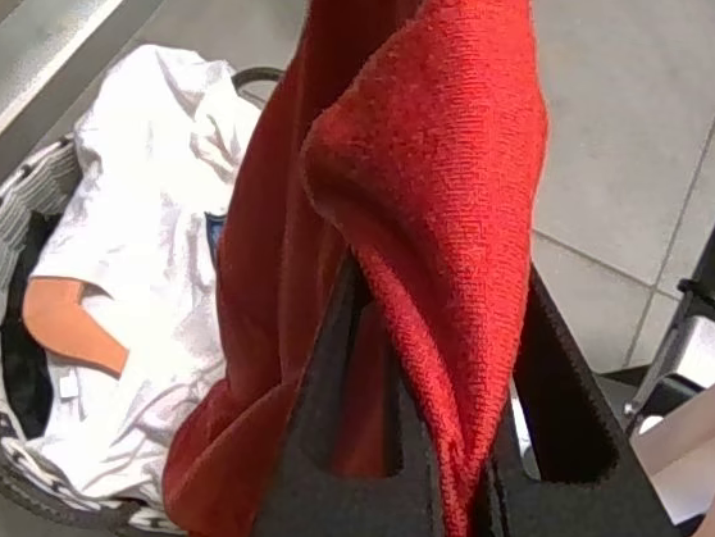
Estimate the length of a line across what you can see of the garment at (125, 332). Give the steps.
Physical size ≈ 40.9 cm
Edge pixels: (103, 498), (164, 48)
Apparent size = √((164 − 103)² + (498 − 48)²) = 454 px
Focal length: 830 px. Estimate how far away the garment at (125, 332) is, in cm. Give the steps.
Distance from the camera = focal length × physical size ÷ apparent size = 830 × 40.9 ÷ 454 = 74.8 cm
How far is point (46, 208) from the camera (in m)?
0.775
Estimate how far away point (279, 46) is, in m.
1.291
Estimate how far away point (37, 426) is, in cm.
70.4
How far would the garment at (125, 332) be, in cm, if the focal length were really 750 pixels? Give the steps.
Distance from the camera = focal length × physical size ÷ apparent size = 750 × 40.9 ÷ 454 = 67.6 cm
